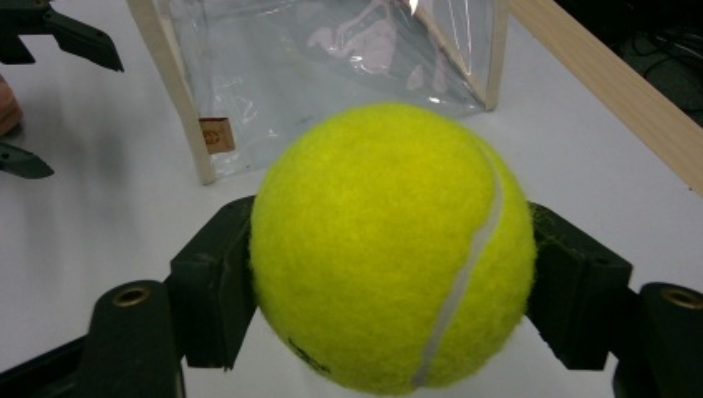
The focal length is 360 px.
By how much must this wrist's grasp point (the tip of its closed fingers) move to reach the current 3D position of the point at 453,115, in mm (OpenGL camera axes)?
(79, 80, -195)

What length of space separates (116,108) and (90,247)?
0.407 feet

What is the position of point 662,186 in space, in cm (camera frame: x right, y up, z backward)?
(24.4, 1.0, -27.9)

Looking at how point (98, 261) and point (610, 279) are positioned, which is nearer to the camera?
point (610, 279)

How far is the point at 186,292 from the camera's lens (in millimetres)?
62

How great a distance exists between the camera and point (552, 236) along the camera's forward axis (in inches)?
2.90

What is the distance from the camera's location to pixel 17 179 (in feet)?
0.84

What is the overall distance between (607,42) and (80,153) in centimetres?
171.0

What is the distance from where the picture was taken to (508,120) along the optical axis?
0.31 m

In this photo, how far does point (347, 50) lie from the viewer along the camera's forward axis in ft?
1.14

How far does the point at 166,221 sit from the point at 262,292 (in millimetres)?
212

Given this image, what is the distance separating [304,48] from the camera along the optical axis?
0.34m

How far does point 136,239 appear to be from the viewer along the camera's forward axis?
9.32 inches

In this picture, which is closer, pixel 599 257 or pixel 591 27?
pixel 599 257

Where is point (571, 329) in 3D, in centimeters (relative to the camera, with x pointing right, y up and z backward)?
(4.2, -2.5, -6.8)

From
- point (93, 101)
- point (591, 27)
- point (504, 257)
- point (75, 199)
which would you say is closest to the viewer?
point (504, 257)

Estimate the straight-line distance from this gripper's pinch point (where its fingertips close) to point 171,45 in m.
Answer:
0.15

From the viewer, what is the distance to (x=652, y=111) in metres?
0.35

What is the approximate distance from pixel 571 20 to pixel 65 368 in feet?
1.75

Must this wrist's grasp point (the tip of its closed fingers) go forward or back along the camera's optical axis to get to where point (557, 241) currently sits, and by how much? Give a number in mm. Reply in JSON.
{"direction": "back", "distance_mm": 40}

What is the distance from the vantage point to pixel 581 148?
294 mm

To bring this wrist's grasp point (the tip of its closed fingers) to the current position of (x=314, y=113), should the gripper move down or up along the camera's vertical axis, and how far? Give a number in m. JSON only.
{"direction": "up", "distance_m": 0.080}

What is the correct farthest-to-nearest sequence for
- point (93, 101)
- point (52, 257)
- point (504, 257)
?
point (93, 101), point (52, 257), point (504, 257)

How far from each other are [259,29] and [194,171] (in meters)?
0.17

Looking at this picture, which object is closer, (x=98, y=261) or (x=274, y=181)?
(x=274, y=181)

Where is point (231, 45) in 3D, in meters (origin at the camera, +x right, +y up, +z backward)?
(-0.113, 0.147, -0.341)

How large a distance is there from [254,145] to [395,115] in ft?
0.78
